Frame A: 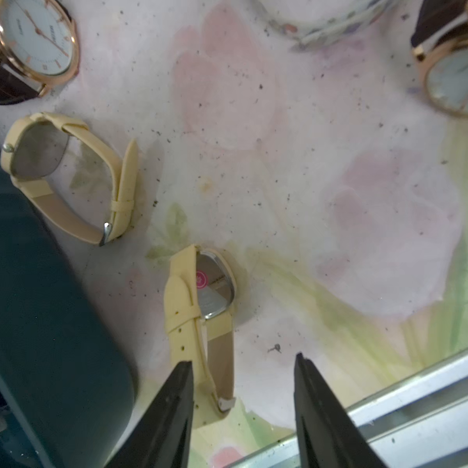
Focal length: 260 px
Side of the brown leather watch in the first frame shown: left.
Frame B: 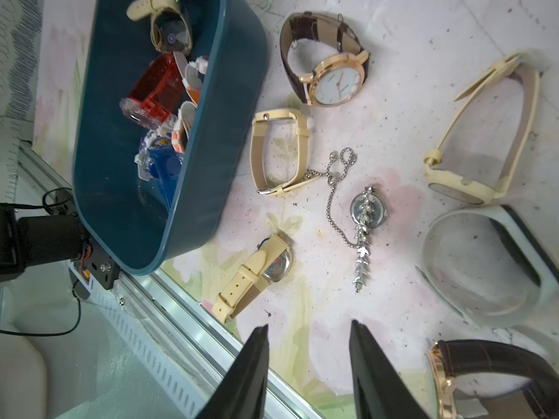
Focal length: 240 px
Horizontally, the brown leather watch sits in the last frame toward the right.
